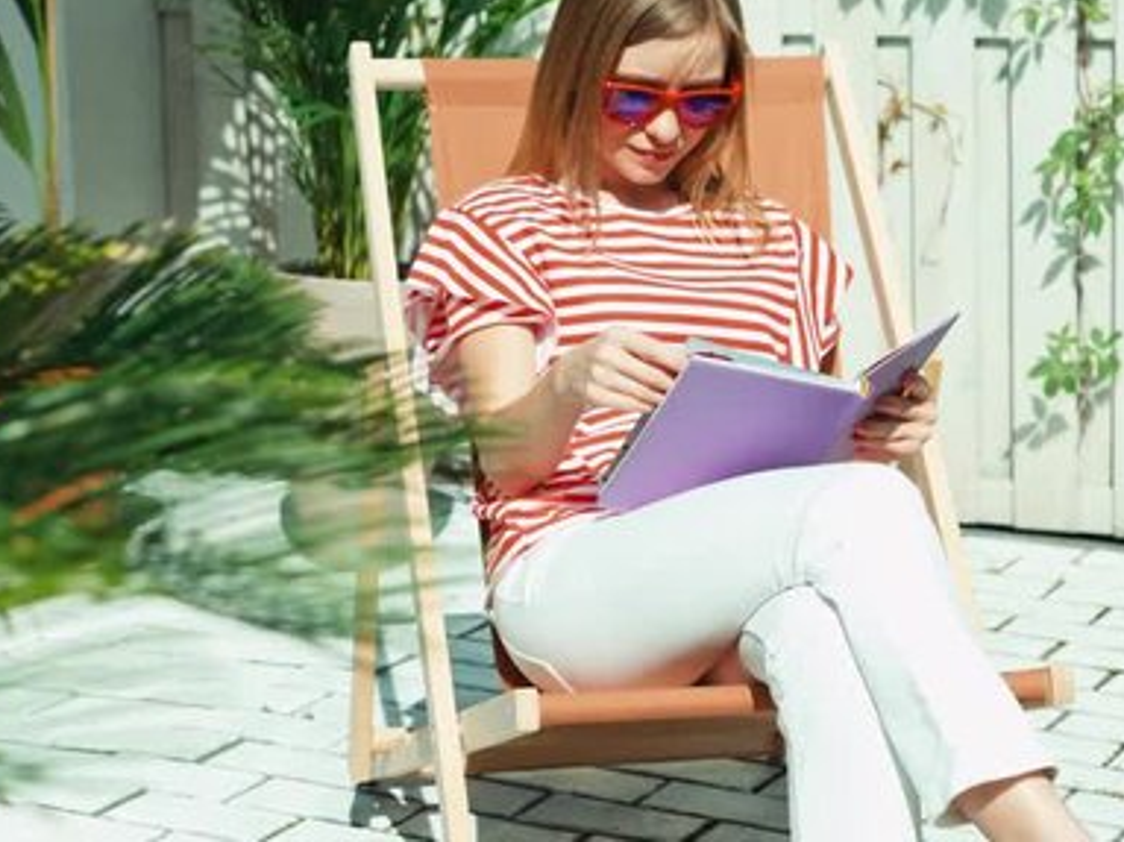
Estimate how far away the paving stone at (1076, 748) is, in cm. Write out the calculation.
Opposite edges: (1038, 736), (1116, 756)
True span ≈ 12.4 cm
Span in pixels = √((1116 - 1038)² + (756 - 736)²) = 81 px
Focal length ≈ 2780 px
Distance = focal length × true span / span in pixels = 2780 × 12.4 / 81 = 425.6 cm
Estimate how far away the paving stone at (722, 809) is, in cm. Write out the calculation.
Opposite edges: (646, 797), (785, 828)
True span ≈ 20.5 cm
Span in pixels = √((785 - 646)² + (828 - 797)²) = 142 px
Distance = focal length × true span / span in pixels = 2780 × 20.5 / 142 = 401.3 cm
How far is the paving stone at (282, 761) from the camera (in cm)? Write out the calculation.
Opposite edges: (200, 757), (348, 778)
True span ≈ 22.6 cm
Span in pixels = √((348 - 200)² + (778 - 757)²) = 149 px
Distance = focal length × true span / span in pixels = 2780 × 22.6 / 149 = 421.7 cm
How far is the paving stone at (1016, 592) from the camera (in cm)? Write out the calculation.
Opposite edges: (976, 589), (1058, 583)
True span ≈ 15.6 cm
Span in pixels = √((1058 - 976)² + (589 - 583)²) = 82 px
Distance = focal length × true span / span in pixels = 2780 × 15.6 / 82 = 528.9 cm
